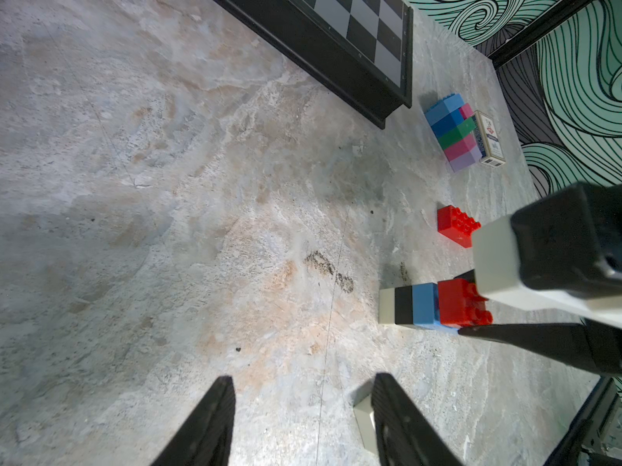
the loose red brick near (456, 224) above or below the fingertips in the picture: Above.
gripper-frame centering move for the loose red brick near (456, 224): Right 19.5 centimeters / down 4.7 centimeters.
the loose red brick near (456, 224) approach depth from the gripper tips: 24.0 centimeters.
